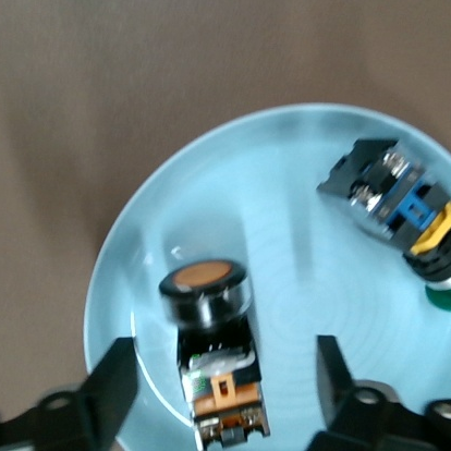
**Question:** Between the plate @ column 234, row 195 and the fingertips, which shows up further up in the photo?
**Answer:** The plate @ column 234, row 195.

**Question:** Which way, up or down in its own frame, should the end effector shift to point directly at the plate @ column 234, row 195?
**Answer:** Up.

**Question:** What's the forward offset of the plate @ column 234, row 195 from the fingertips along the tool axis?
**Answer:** 2.1 cm.

